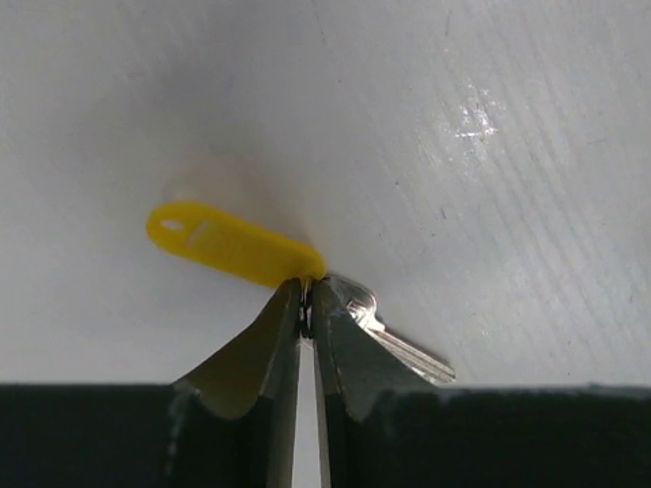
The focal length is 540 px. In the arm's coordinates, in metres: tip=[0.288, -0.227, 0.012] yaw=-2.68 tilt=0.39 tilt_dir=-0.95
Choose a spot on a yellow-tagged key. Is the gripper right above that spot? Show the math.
Yellow-tagged key: pixel (192, 230)
Spot straight below the gripper: (306, 288)
Gap right in the picture ≈ -0.029 m
Gap up in the picture ≈ 0.020 m
Picture right, in the arm's axes = (cos(yaw), sin(yaw)) = (cos(-2.68), sin(-2.68)) = (-0.895, -0.445)
Picture up, in the arm's axes = (-sin(yaw), cos(yaw)) = (0.445, -0.895)
Move = gap right × picture right + gap up × picture up = -0.029 × (-0.895, -0.445) + 0.020 × (0.445, -0.895) = (0.035, -0.005) m
Target = tip + move = (0.288, -0.227) + (0.035, -0.005) = (0.323, -0.232) m
Length of the move = √(0.035² + (-0.005)²) = 0.035 m
Lined up (within 0.02 m)? 0.035 ≥ 0.02, so no
